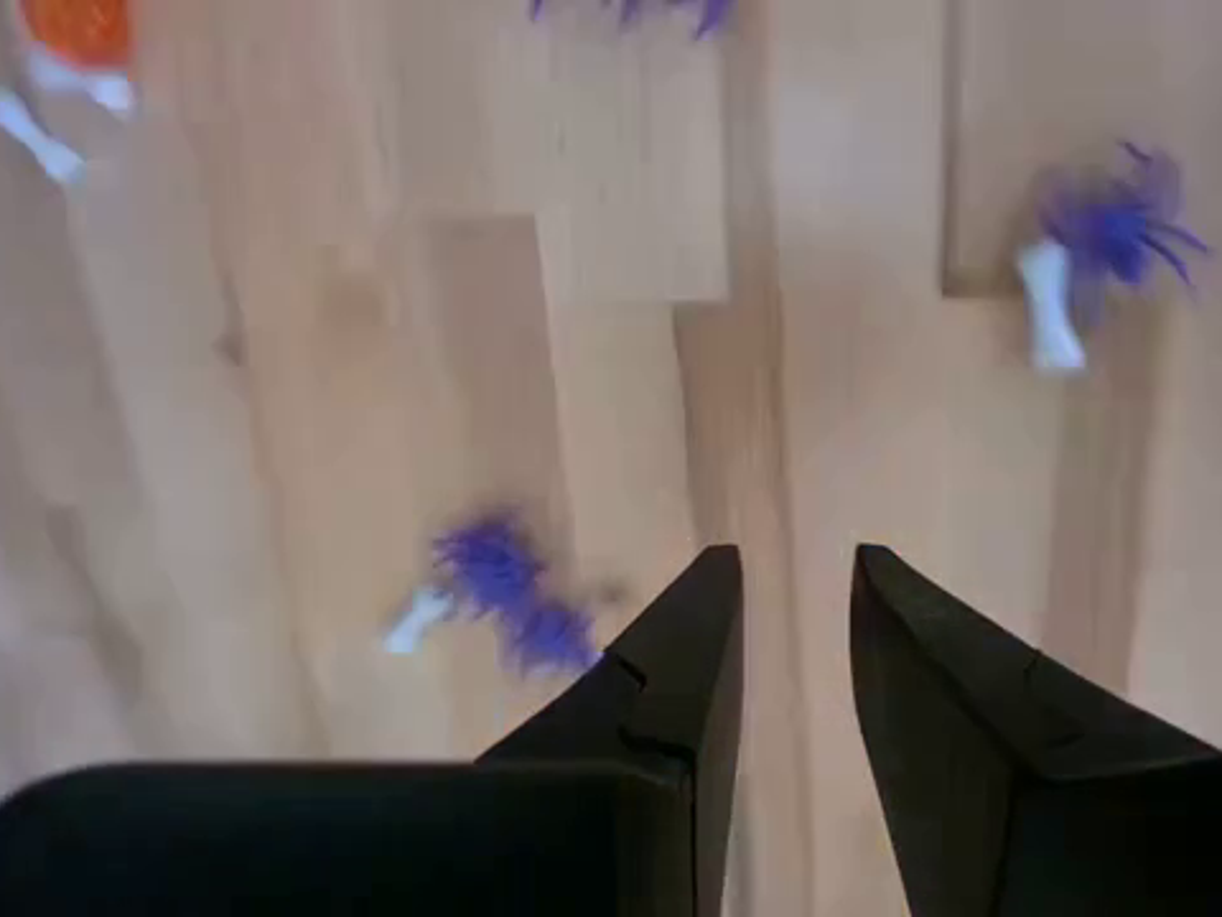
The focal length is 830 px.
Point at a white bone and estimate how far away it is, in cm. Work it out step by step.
Position in the image: (1047, 263)
Edges: (1040, 243), (1061, 374)
Apparent size = √((1061 − 1040)² + (374 − 243)²) = 133 px
Physical size ≈ 2.6 cm
Depth = focal length × physical size / apparent size = 830 × 2.6 / 133 = 16.2 cm
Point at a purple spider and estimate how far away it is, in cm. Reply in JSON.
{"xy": [1108, 215], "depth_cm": 15.6}
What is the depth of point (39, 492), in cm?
24.7
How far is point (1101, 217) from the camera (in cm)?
15.6
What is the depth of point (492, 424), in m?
0.20
